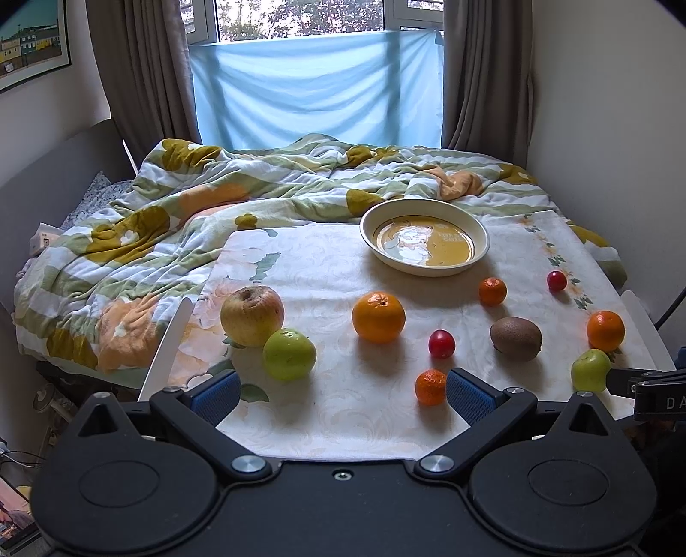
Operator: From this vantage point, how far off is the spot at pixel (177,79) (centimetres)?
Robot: 106.9
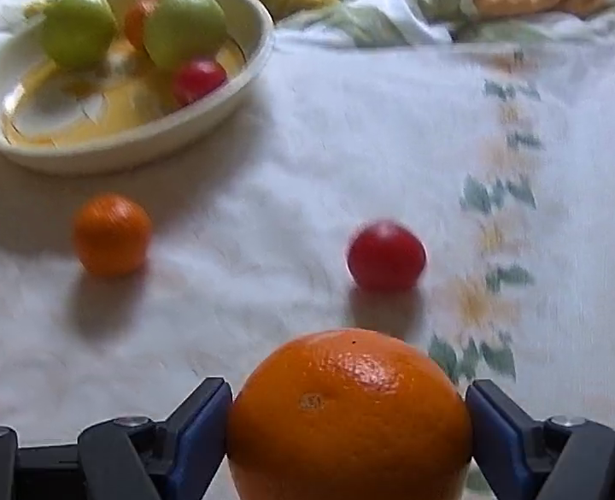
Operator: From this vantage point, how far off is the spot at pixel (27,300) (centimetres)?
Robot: 27.5
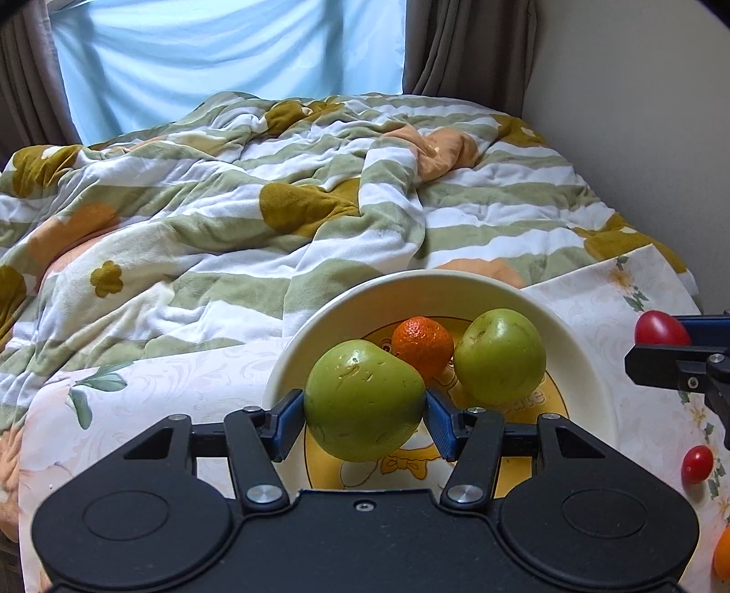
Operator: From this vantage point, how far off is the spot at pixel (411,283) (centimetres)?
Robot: 20.4
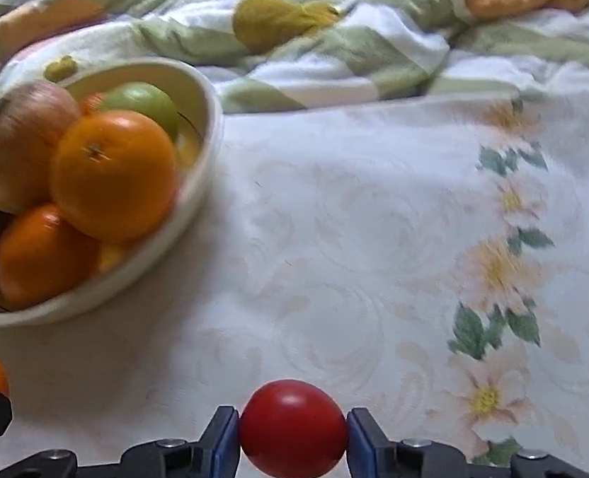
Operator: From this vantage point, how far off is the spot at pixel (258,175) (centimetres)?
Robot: 27.6
